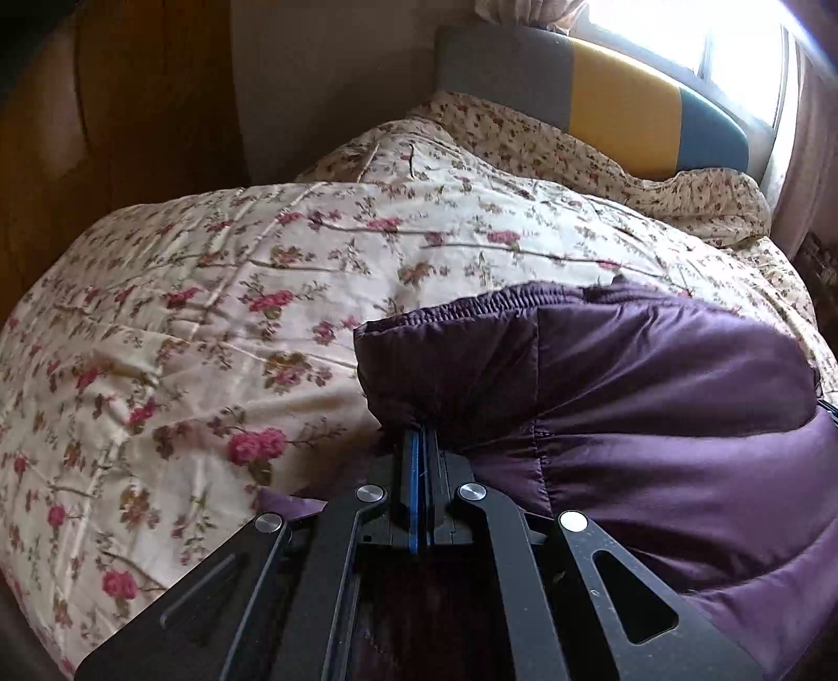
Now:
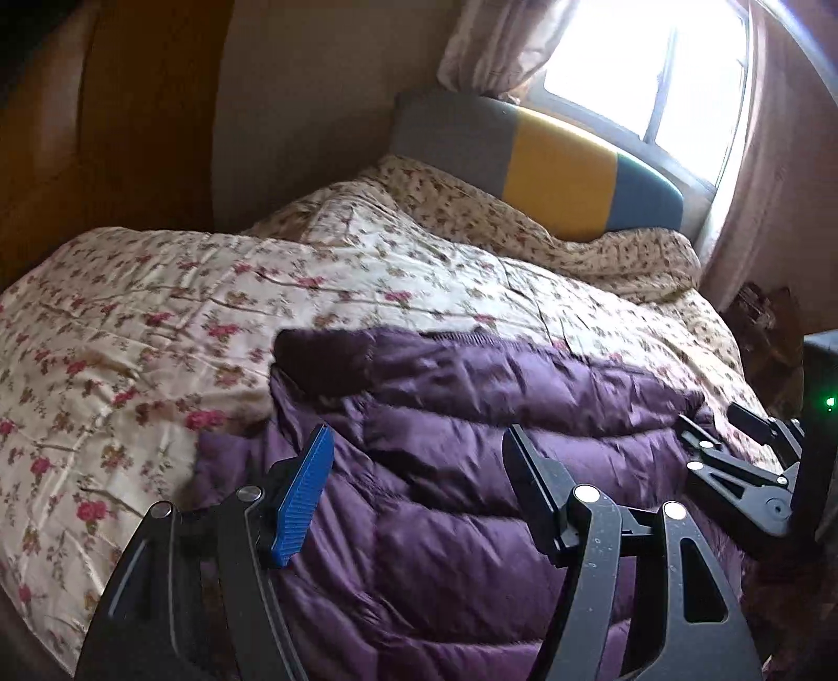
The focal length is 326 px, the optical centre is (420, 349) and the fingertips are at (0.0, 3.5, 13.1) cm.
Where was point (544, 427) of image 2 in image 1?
[761, 427]
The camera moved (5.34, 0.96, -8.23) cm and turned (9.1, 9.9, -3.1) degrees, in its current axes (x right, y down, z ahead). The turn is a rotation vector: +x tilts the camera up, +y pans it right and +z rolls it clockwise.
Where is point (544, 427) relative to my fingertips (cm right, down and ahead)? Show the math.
Same point in image 1: (761, 427)
Lens distortion: too large to triangulate
Depth by eye ≈ 18.1 cm
Right of the camera ≈ 7.5 cm
Down from the camera ≈ 4.7 cm
From the fingertips = (right, down, depth) - fingertips = (7.5, 4.7, 18.1) - (0.0, 3.5, 13.1) = (7.5, 1.2, 5.0) cm
Between the fingers? no
